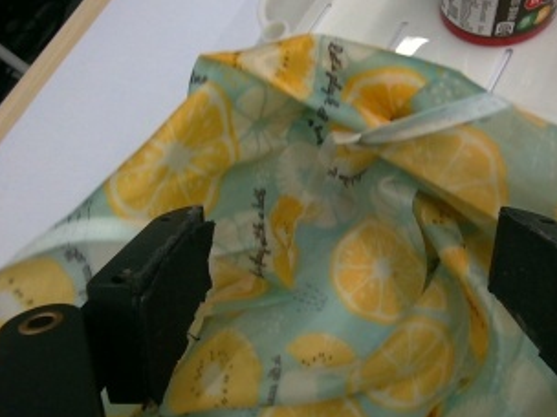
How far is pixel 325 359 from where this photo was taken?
0.584 feet

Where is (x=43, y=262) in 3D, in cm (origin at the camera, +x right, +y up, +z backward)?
(-8.7, -2.0, -15.7)

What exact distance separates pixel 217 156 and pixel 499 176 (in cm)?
9.6

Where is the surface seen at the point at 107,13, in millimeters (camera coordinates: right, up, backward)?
(-149, 171, -360)

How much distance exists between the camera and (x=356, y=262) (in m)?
0.20

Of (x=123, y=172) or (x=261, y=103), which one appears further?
(x=261, y=103)

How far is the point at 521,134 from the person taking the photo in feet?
0.39

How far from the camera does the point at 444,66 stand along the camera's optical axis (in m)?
0.14

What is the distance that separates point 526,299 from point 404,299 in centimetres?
10.4

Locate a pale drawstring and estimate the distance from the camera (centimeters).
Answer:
(438, 119), 13.1 centimeters

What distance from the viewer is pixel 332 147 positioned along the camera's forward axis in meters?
0.16

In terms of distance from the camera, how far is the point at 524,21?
0.19 meters

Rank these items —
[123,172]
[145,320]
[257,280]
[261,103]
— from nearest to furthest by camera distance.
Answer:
[145,320], [123,172], [261,103], [257,280]

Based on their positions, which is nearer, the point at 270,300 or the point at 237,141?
the point at 237,141

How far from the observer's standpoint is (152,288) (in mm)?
70

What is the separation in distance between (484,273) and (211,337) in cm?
12.8

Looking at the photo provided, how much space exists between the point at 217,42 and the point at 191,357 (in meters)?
0.22

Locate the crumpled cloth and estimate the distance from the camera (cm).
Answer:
(383, 260), 18.9 cm

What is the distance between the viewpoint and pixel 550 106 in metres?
0.19
